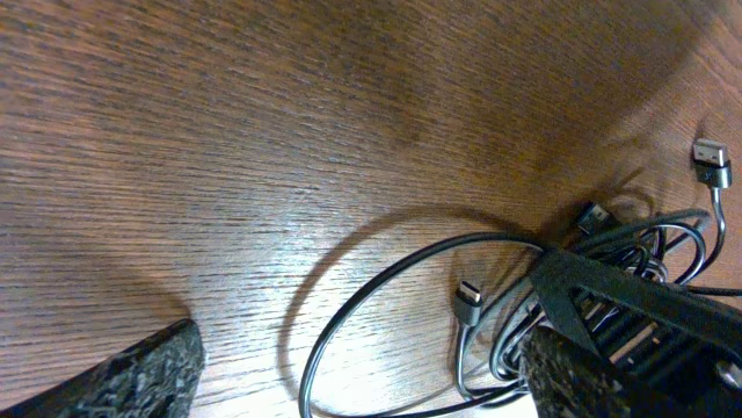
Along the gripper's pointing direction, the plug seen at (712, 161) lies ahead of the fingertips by 12.1cm.
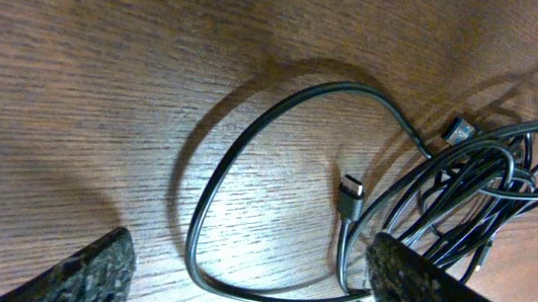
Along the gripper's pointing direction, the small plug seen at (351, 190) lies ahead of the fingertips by 4.3cm.
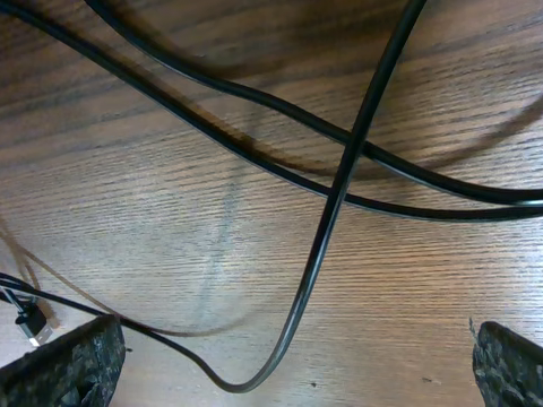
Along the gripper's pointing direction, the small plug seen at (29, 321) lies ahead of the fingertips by 10.5cm.
